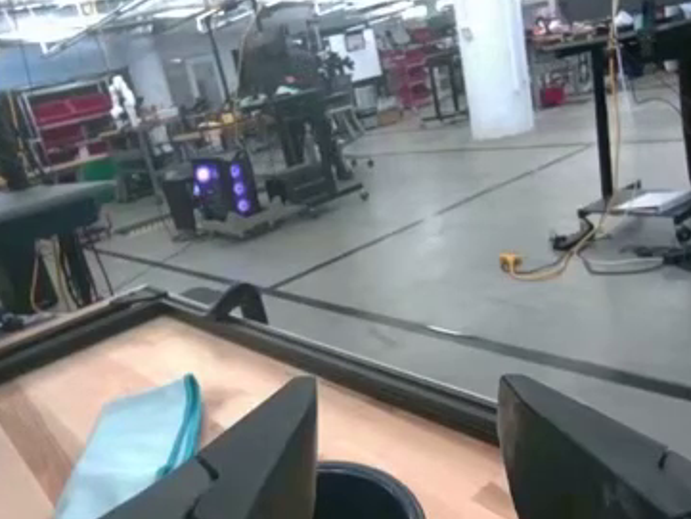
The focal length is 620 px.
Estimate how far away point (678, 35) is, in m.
2.819
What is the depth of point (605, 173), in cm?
357.3
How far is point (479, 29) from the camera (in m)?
5.445
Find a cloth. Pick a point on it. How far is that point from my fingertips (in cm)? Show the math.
Where the fingertips would meet: at (408, 398), depth: about 10.9 cm
Cloth: at (148, 424), depth: about 50.7 cm
Forward = object depth - fingertip depth = 50.7 - 10.9 = 39.8 cm
Right of the fingertips: about -17.4 cm
Down from the fingertips: about 8.9 cm
Total distance = sqrt(forward^2 + right^2 + down^2) = sqrt(39.8^2 + (-17.4)^2 + 8.9^2) = 44.3 cm
